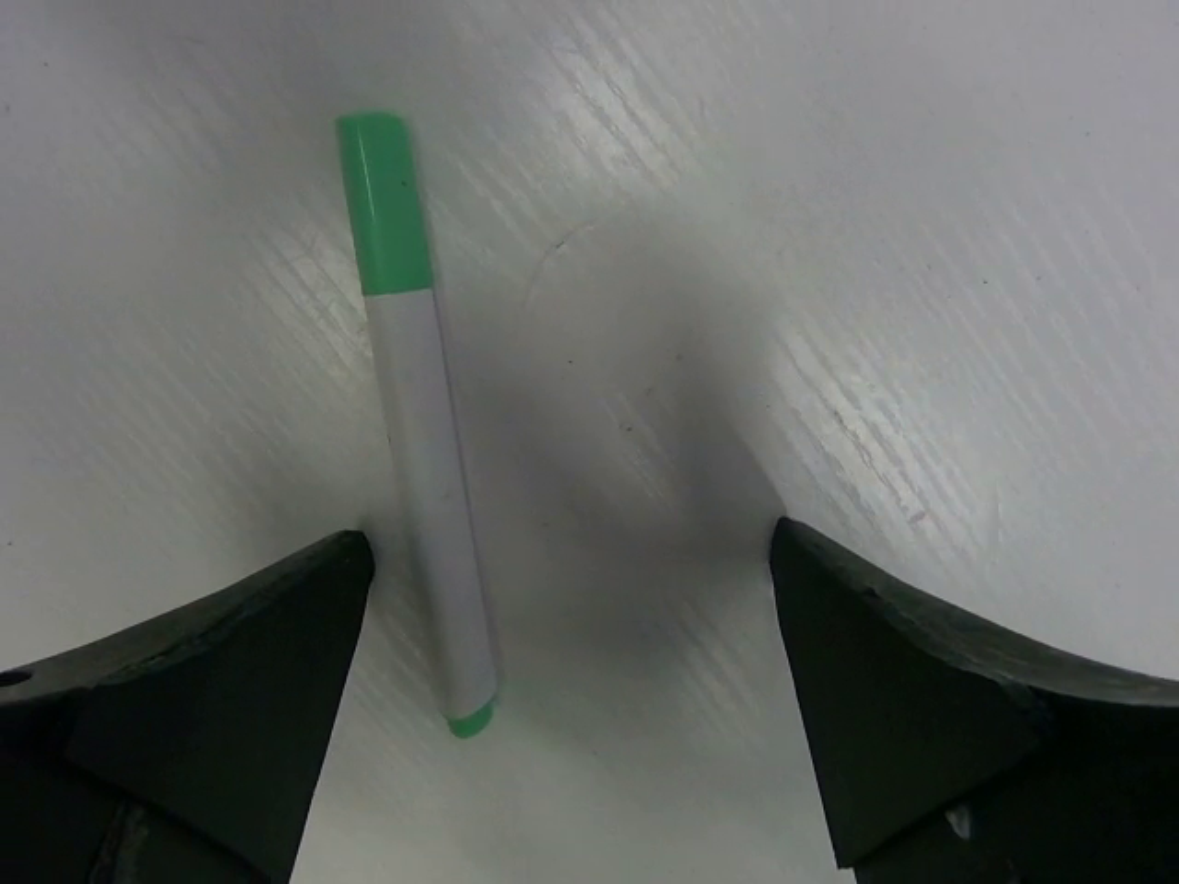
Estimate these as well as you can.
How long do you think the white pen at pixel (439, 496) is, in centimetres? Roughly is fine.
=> That's around 12 cm.
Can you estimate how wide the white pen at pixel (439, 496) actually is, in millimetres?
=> I'd put it at 13 mm.
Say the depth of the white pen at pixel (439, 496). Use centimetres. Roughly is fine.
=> The depth is 15 cm.
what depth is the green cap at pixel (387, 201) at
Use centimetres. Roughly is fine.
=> 13 cm from the camera.
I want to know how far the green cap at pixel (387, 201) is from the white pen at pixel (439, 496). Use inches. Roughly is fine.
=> They're about 2 in apart.
